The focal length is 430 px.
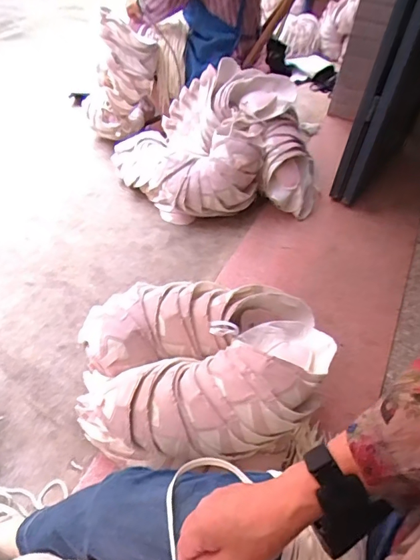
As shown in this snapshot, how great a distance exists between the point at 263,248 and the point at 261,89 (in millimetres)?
563

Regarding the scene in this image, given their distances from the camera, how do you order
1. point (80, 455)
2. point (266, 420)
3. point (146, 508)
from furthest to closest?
point (80, 455)
point (266, 420)
point (146, 508)

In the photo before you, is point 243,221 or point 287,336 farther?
point 243,221

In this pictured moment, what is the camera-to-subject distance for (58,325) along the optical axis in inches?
45.10

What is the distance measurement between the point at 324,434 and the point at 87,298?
71.3cm

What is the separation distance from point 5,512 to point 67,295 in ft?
1.929

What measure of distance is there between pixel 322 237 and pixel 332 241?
0.035m

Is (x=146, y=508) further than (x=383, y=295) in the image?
No

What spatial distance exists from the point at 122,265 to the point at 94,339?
0.582 m

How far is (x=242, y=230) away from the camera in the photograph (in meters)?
1.481

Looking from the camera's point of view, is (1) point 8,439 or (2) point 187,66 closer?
(1) point 8,439

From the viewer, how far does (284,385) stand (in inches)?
27.57

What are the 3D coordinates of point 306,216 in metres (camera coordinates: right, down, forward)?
(0.336, -0.222, 1.496)

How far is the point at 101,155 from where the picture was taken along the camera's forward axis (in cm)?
182.4

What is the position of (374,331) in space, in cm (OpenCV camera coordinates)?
(45.0, 14.0, 117.4)

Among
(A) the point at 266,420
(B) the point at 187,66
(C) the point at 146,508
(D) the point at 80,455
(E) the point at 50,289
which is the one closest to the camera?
(C) the point at 146,508

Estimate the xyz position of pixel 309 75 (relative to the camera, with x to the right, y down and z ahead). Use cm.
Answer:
(58.4, -120.5, 252.9)

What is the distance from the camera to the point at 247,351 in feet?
2.396

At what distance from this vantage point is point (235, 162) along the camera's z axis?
1325 mm

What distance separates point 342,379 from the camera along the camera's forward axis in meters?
1.057

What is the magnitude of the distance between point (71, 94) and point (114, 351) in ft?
5.869

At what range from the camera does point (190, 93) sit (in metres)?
1.439

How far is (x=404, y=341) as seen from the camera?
115.4cm
